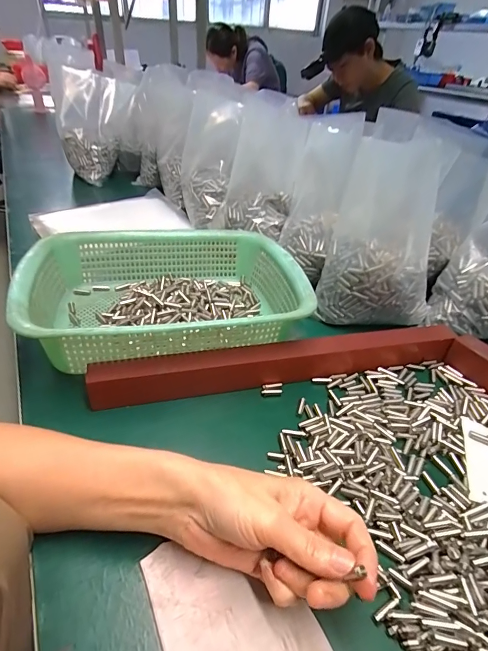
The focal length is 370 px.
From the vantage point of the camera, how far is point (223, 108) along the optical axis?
659 mm

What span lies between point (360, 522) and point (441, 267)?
1.323 ft

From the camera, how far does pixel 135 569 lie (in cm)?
24.4

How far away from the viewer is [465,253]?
18.67 inches

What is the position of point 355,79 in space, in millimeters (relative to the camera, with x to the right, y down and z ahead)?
(385, -848, 1280)

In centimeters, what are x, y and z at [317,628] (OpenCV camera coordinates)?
(4.5, 18.6, 22.8)

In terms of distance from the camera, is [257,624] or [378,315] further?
[378,315]

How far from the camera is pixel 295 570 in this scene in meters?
0.21

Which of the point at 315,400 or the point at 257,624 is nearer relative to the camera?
the point at 257,624

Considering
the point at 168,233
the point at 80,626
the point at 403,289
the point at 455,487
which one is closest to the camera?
the point at 80,626

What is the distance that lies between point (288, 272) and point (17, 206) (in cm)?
58.2

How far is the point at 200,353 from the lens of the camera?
0.37 meters

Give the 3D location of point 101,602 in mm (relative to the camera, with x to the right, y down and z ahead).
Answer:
(-88, 172, 230)

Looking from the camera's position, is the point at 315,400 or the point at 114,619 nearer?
the point at 114,619

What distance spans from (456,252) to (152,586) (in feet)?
1.62

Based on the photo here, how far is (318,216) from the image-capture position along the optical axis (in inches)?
22.15

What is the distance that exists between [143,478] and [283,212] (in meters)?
0.47

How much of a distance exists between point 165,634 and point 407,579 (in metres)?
0.16

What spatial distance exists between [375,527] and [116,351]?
0.26 meters

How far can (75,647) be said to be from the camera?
0.694 feet

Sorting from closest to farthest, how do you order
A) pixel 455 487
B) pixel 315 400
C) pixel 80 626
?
1. pixel 80 626
2. pixel 455 487
3. pixel 315 400

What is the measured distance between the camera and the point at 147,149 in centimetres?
81.9

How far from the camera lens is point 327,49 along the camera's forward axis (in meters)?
1.25
